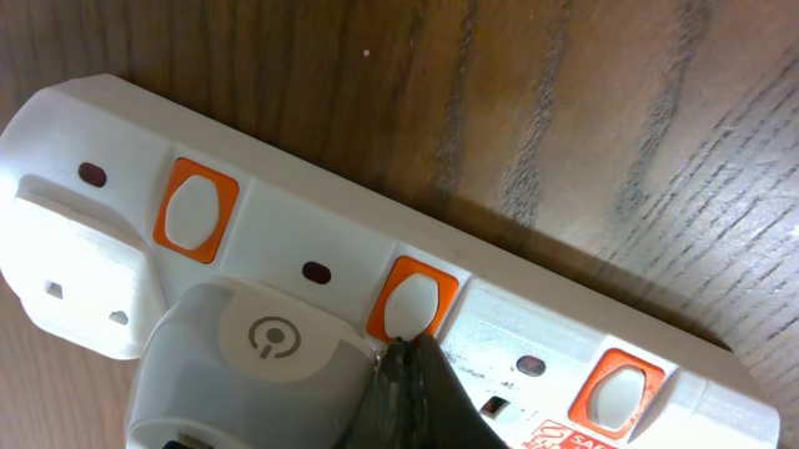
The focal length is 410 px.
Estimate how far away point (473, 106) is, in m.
0.09
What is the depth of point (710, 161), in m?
0.09
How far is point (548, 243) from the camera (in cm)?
10.3
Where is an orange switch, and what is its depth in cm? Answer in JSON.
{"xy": [420, 288], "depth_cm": 9.2}
